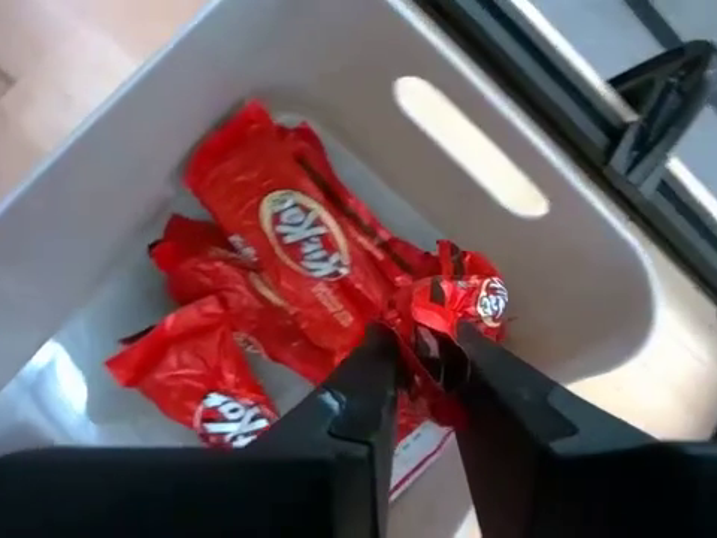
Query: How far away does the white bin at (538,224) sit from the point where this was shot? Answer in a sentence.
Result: The estimated depth of the white bin at (538,224) from the camera is 146 millimetres.
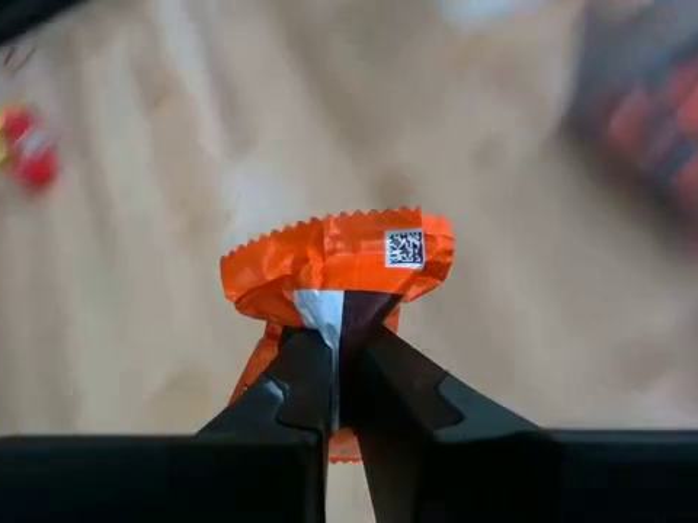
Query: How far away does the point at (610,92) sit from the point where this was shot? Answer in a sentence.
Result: The estimated depth of the point at (610,92) from the camera is 307 millimetres.
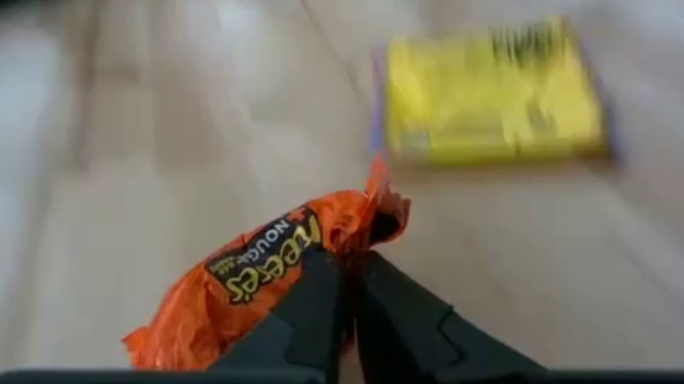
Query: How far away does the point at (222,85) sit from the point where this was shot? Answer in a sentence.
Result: The estimated depth of the point at (222,85) from the camera is 222 millimetres.
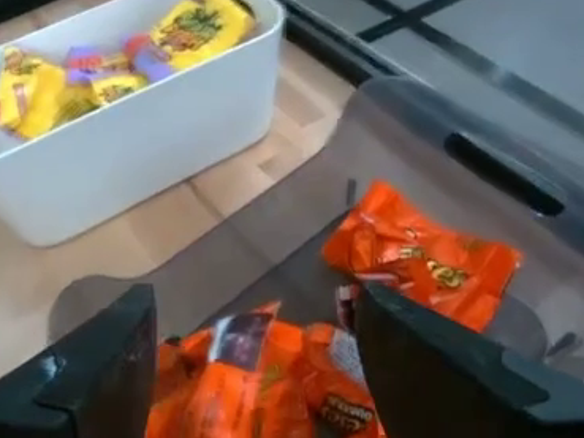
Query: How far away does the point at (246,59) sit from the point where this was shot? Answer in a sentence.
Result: The estimated depth of the point at (246,59) from the camera is 275 millimetres.
